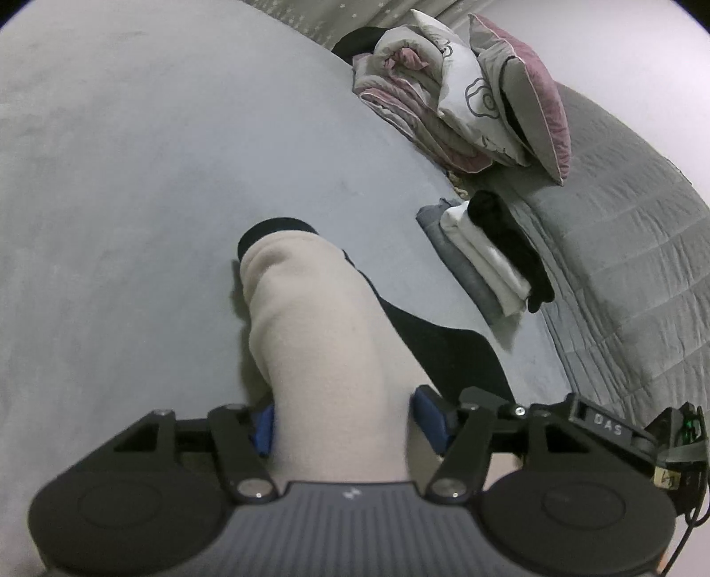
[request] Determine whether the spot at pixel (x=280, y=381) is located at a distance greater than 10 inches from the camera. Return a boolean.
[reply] False
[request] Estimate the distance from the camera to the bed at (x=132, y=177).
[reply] 6.2 inches
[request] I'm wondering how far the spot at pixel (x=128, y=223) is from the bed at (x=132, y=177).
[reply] 1.6 inches
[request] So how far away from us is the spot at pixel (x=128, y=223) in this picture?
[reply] 5.6 inches
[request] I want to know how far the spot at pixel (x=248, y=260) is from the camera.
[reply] 6.0 inches
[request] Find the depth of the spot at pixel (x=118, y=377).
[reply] 4.2 inches
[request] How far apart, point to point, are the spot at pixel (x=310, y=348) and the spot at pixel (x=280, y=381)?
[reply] 0.6 inches
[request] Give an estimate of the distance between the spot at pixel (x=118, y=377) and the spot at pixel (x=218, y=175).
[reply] 6.5 inches
